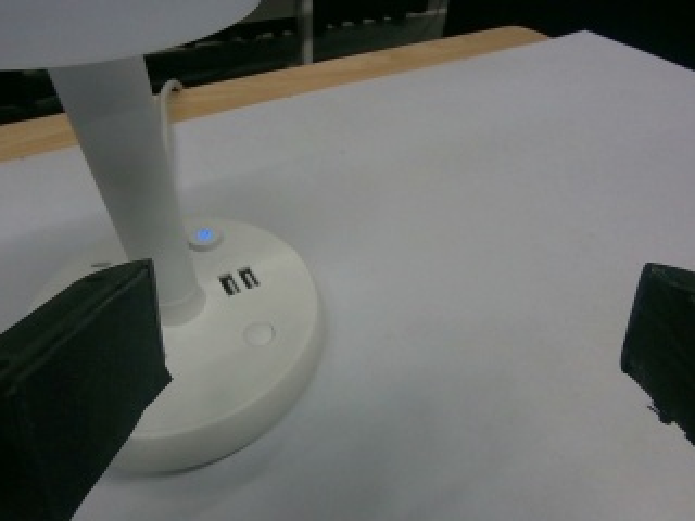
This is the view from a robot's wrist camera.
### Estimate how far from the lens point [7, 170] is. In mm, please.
305

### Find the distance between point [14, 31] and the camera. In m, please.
0.086

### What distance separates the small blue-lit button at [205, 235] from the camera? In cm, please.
21.8

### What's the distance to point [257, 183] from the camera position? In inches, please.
12.0

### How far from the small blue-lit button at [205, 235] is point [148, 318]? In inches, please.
5.5

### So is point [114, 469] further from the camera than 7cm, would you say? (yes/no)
Yes.

